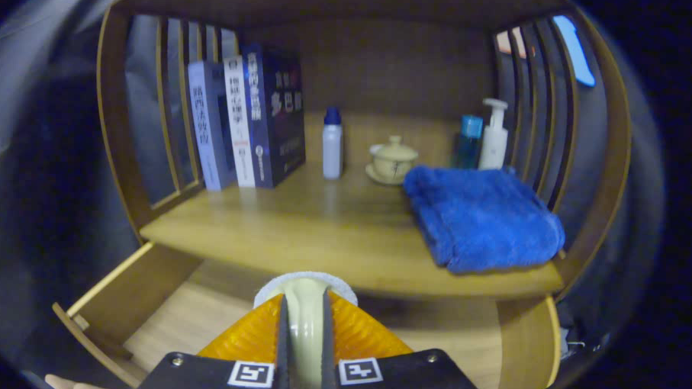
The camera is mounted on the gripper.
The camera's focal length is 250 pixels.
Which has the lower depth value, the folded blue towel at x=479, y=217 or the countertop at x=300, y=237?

The folded blue towel is closer.

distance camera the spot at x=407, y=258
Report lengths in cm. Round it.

Maybe 25 cm.

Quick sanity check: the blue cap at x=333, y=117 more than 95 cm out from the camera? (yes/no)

no

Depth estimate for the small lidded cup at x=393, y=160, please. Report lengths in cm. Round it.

The camera is 40 cm from the small lidded cup at x=393, y=160.

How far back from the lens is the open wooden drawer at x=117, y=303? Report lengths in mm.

Estimated at 183 mm.

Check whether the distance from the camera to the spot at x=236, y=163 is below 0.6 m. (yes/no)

yes

